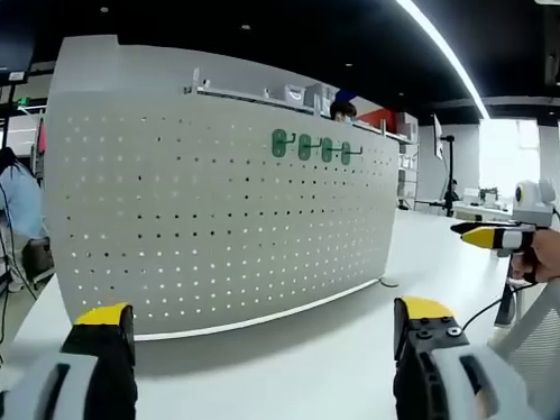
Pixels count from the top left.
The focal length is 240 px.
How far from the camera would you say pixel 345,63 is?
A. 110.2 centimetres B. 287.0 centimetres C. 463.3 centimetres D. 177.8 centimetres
B

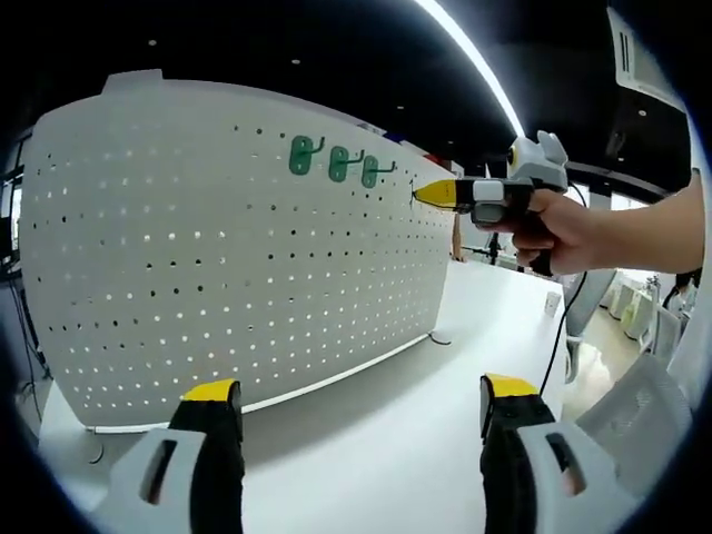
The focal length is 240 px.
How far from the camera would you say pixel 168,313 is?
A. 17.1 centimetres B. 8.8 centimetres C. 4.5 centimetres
A

